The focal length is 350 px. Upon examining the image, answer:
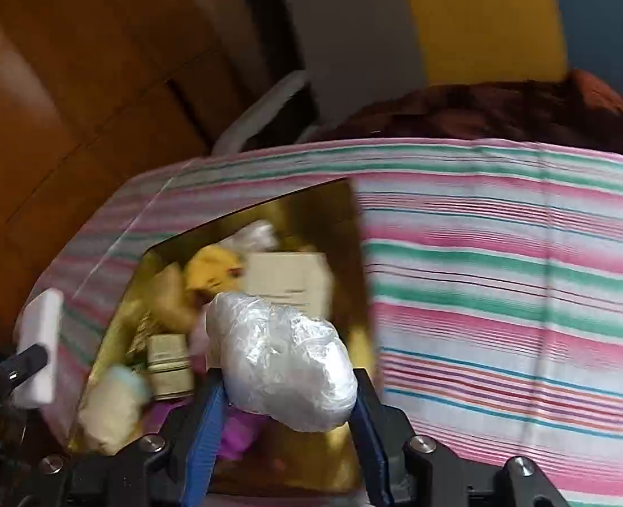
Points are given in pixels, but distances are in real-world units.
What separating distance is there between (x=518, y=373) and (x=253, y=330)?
0.639 ft

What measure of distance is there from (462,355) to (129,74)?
1.27 meters

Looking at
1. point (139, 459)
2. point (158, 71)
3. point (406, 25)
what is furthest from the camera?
point (158, 71)

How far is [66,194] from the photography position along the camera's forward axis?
2.771ft

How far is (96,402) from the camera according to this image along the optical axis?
23.2cm

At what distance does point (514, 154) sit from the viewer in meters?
0.36

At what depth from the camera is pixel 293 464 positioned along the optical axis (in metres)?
0.21

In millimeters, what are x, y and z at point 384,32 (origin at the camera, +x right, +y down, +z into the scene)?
(207, -605, 797)

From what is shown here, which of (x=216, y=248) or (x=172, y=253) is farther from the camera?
(x=172, y=253)

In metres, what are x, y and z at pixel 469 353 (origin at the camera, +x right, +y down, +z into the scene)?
(0.116, 0.070, 0.226)

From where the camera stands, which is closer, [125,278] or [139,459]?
[139,459]

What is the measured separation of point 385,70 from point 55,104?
38.50 inches

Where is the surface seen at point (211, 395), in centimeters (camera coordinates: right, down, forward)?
(-2.9, 4.2, 9.4)

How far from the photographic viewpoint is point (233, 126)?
829 millimetres

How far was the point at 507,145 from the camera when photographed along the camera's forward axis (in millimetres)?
376

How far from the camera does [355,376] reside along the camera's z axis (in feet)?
0.34

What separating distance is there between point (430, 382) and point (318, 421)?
153 millimetres

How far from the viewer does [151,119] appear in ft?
3.55

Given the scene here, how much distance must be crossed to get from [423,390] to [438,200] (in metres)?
0.21

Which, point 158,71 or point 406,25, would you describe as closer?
point 406,25

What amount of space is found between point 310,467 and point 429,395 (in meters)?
0.10

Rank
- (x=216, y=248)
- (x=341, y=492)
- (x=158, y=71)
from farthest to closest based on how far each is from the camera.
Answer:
1. (x=158, y=71)
2. (x=216, y=248)
3. (x=341, y=492)

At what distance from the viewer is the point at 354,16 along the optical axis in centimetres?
80.6
